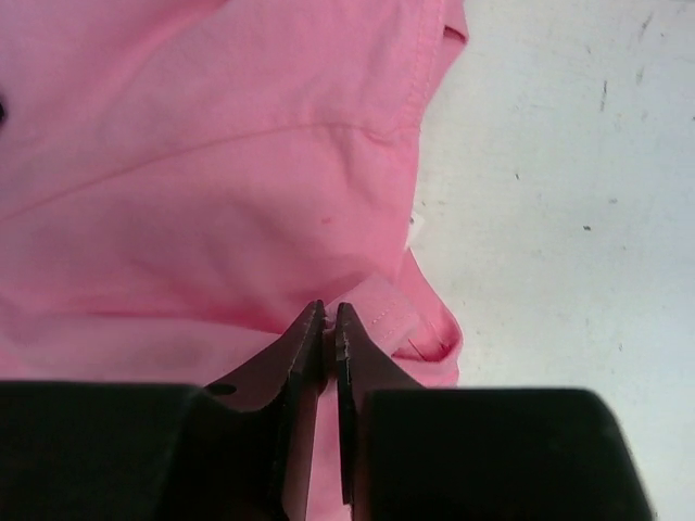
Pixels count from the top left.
Operator: Say whether the pink cloth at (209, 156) is less than 10 cm from the pincer tips.
Robot: yes
